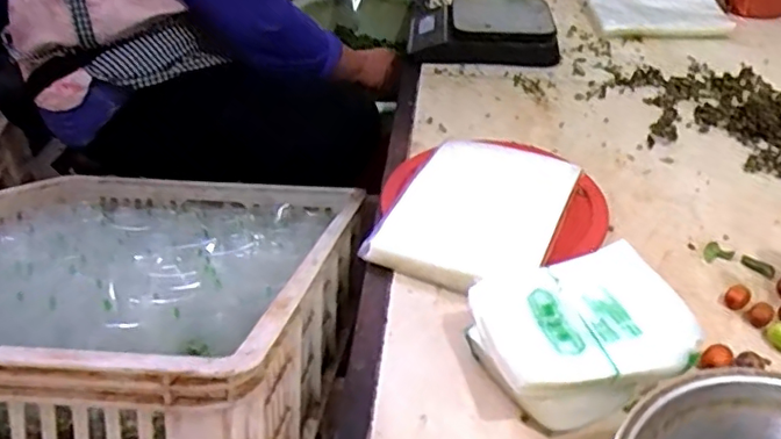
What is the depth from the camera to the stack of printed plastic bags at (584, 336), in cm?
50.6
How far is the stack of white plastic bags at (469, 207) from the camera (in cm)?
65.7
